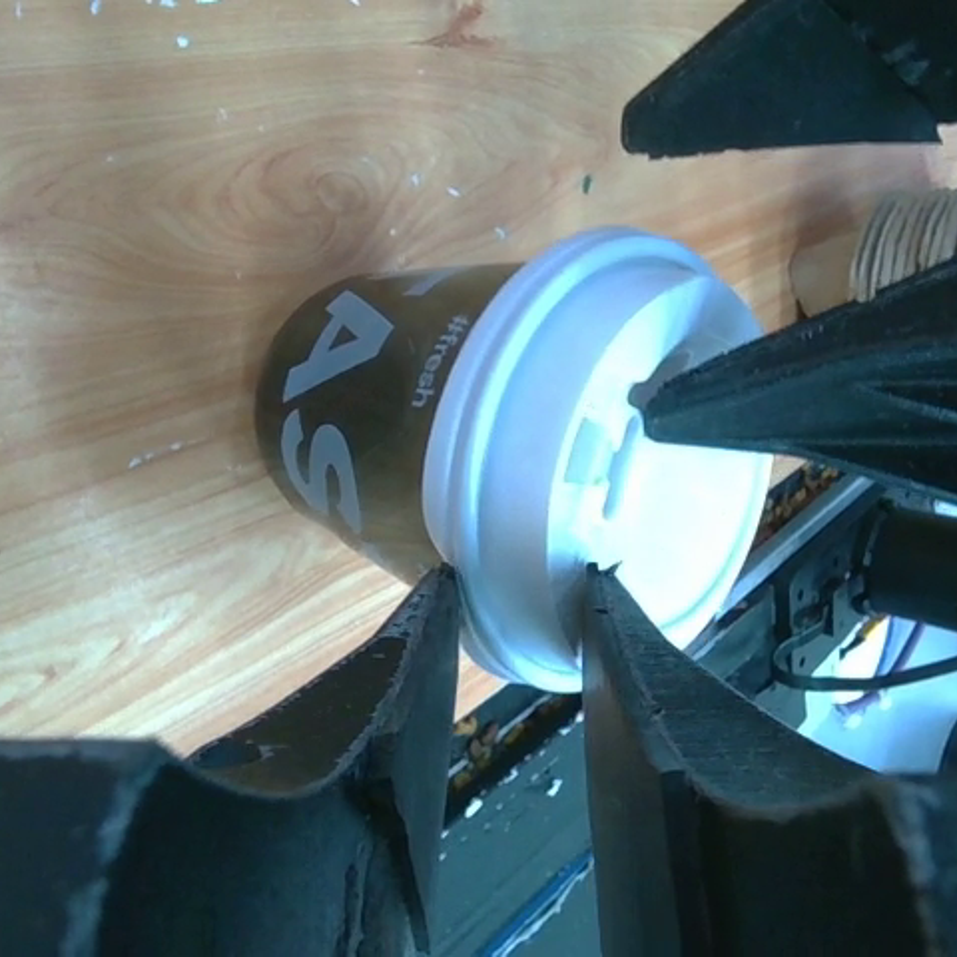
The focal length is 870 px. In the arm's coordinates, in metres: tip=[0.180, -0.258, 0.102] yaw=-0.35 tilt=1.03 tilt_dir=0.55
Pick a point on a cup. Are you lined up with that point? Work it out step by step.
Cup: pixel (461, 379)
Going straight down, the gripper lands at: (379, 548)
Gap right in the picture ≈ -0.011 m, ignoring height (the point only appears right of the landing spot because of the viewpoint)
Gap up in the picture ≈ 0.035 m
Picture right, in the arm's axes = (cos(yaw), sin(yaw)) = (cos(-0.35), sin(-0.35)) = (0.939, -0.343)
Picture up, in the arm's axes = (-sin(yaw), cos(yaw)) = (0.343, 0.939)
Move = gap right × picture right + gap up × picture up = -0.011 × (0.939, -0.343) + 0.035 × (0.343, 0.939) = (0.002, 0.037) m
New position = tip + move = (0.180, -0.258) + (0.002, 0.037) = (0.182, -0.221) m
Length of the move = √(0.002² + 0.037²) = 0.037 m
Lined up (within 0.02 m)? 0.037 ≥ 0.02, so no
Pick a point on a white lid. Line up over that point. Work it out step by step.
White lid: pixel (557, 493)
Going straight down, the gripper lands at: (379, 548)
Gap right in the picture ≈ -0.002 m
Gap up in the picture ≈ 0.017 m
Picture right, in the arm's axes = (cos(yaw), sin(yaw)) = (cos(-0.35), sin(-0.35)) = (0.939, -0.343)
Picture up, in the arm's axes = (-sin(yaw), cos(yaw)) = (0.343, 0.939)
Move = gap right × picture right + gap up × picture up = -0.002 × (0.939, -0.343) + 0.017 × (0.343, 0.939) = (0.004, 0.017) m
New position = tip + move = (0.180, -0.258) + (0.004, 0.017) = (0.184, -0.241) m
Length of the move = √(0.004² + 0.017²) = 0.017 m
Lined up before the move (within 0.02 m)? 0.017 < 0.02, so yes
